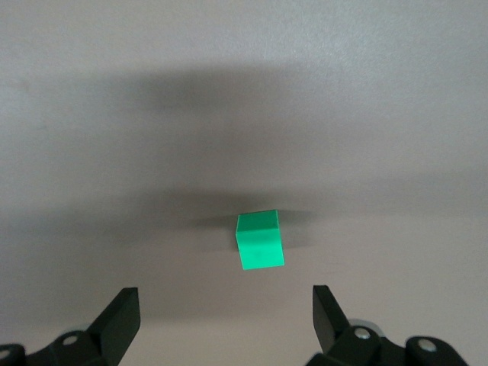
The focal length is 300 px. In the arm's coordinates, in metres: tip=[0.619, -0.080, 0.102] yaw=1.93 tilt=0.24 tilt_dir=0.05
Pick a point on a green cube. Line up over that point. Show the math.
Green cube: at (258, 236)
Spot straight below the gripper: (241, 208)
Error right in the image ≈ 0.015 m
Error up in the image ≈ -0.010 m
Image right, in the arm's axes = (cos(yaw), sin(yaw)) = (cos(1.93), sin(1.93)) = (-0.352, 0.936)
Image up, in the arm's axes = (-sin(yaw), cos(yaw)) = (-0.936, -0.352)
Move = error right × image right + error up × image up = 0.015 × (-0.352, 0.936) + (-0.010) × (-0.936, -0.352) = (0.004, 0.018) m
New position = tip + move = (0.619, -0.080) + (0.004, 0.018) = (0.623, -0.062) m
Length of the move = √(0.004² + 0.018²) = 0.018 m
Lined up already (within 0.02 m)? 0.018 < 0.02, so yes
